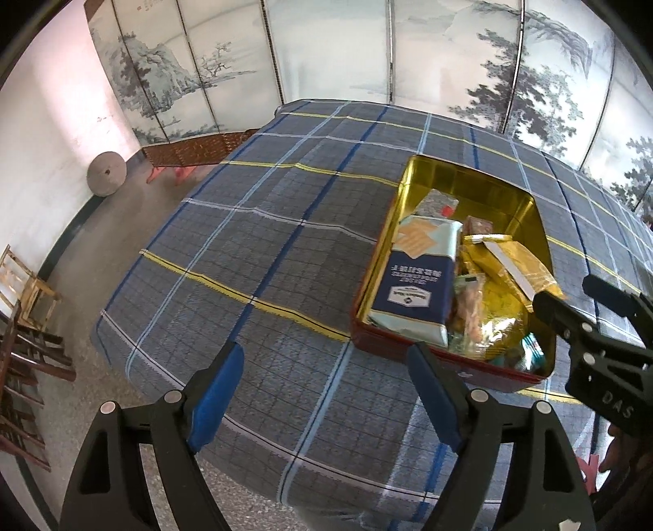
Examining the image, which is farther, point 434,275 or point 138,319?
point 138,319

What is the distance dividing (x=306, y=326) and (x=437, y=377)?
0.148 m

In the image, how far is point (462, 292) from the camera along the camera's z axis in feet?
0.556

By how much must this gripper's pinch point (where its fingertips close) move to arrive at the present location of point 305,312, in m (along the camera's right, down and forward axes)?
(-0.017, -0.004, 0.093)

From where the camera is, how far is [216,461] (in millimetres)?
152

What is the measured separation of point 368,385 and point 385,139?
39.2cm

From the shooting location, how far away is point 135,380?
0.192 metres

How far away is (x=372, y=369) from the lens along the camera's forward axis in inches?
7.52

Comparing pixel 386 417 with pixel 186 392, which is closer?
pixel 186 392

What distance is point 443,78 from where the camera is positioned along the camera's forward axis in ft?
2.144

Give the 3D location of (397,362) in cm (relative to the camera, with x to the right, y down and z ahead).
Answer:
(5.9, 6.9, 19.1)

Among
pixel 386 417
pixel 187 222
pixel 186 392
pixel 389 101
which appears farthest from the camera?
pixel 389 101

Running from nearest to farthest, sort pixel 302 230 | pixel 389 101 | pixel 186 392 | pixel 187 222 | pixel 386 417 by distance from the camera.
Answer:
pixel 186 392 → pixel 386 417 → pixel 302 230 → pixel 187 222 → pixel 389 101

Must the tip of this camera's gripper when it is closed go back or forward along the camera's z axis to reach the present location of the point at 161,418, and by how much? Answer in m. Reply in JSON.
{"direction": "back", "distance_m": 0.075}

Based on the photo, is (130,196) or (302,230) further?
(130,196)

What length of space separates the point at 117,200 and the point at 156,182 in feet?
1.751

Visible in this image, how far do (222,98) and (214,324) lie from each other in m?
1.333

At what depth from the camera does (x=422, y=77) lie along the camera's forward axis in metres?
0.690

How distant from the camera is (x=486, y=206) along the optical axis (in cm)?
27.6

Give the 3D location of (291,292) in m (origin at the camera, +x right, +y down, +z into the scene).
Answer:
(-0.032, 0.014, 0.236)

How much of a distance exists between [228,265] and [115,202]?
242.2cm

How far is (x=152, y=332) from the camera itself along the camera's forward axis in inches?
8.77

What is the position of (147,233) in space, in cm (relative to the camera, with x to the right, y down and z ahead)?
(-115.6, -28.7, 131.4)

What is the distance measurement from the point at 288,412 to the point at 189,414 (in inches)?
5.18

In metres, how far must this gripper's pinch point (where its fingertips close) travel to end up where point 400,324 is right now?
0.059

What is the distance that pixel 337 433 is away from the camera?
0.163m

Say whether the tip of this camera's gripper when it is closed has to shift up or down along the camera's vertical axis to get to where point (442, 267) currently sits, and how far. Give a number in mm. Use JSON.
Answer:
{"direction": "up", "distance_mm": 42}
